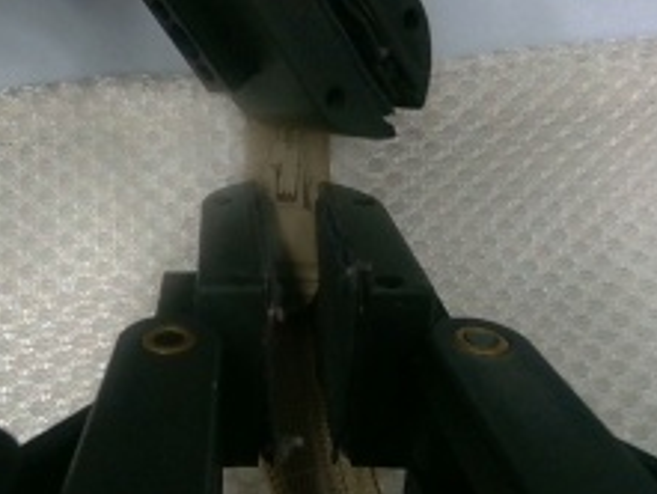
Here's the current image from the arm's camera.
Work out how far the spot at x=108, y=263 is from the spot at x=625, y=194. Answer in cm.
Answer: 9.4 cm.
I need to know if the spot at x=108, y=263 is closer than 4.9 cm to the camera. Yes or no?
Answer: No.
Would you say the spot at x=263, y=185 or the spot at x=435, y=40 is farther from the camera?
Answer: The spot at x=435, y=40.
